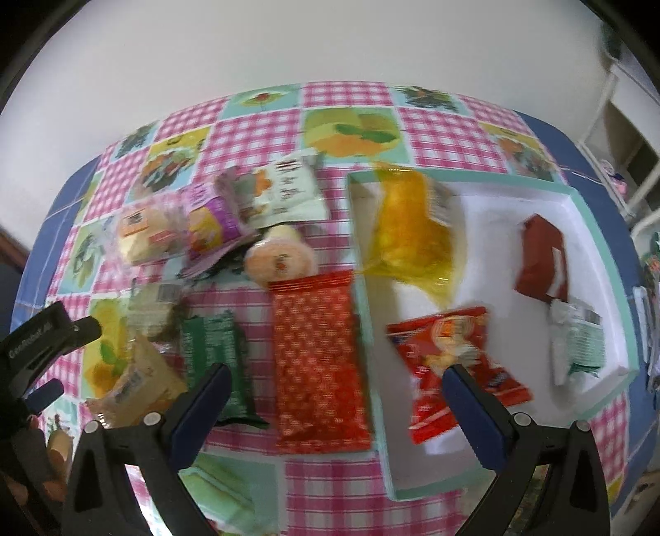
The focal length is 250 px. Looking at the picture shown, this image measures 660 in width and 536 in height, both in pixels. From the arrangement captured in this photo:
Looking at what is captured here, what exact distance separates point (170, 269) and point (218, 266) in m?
0.056

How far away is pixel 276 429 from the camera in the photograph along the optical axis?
15.1 cm

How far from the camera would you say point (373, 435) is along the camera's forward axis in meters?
0.147

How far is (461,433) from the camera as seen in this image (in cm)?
13.9

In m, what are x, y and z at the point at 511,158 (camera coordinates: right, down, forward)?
(0.228, -0.171, 0.236)

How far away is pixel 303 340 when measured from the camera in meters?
0.162

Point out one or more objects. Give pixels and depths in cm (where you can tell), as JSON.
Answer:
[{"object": "red packet", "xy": [318, 363], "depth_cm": 15.6}, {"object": "table", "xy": [342, 99], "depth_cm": 27.6}, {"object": "tray", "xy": [594, 231]}]

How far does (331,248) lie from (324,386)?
0.105 meters

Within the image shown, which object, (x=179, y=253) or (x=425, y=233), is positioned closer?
(x=425, y=233)

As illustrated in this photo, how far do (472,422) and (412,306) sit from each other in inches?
4.26

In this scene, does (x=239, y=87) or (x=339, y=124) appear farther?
(x=239, y=87)

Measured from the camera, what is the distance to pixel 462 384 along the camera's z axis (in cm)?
8.5

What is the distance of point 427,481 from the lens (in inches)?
5.06

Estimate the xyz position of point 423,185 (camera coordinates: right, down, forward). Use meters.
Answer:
(0.062, -0.072, 0.157)

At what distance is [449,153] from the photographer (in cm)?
23.5

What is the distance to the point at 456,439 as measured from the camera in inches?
5.44

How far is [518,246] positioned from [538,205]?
8.6cm

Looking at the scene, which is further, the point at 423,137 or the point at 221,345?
the point at 423,137
